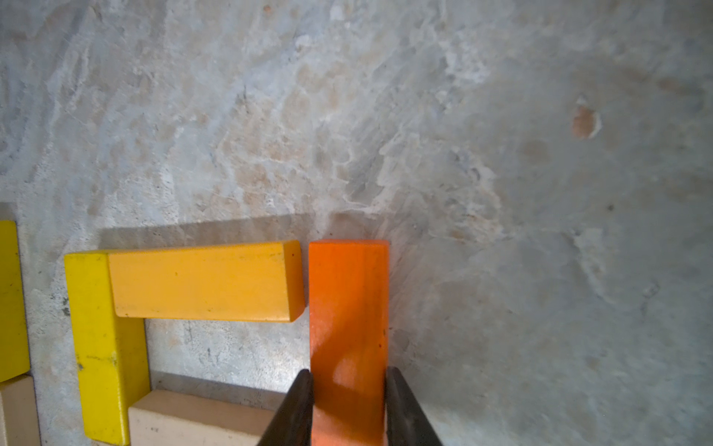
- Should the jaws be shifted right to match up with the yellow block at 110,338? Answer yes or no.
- No
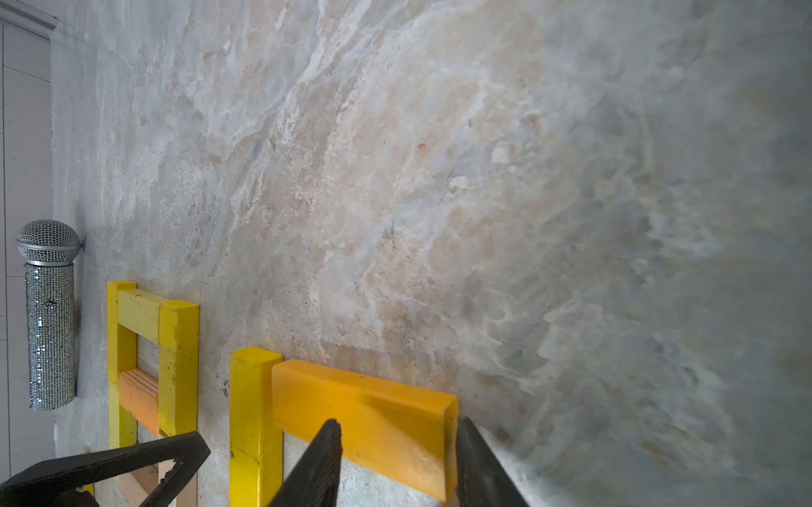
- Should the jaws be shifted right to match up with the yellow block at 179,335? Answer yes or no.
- No
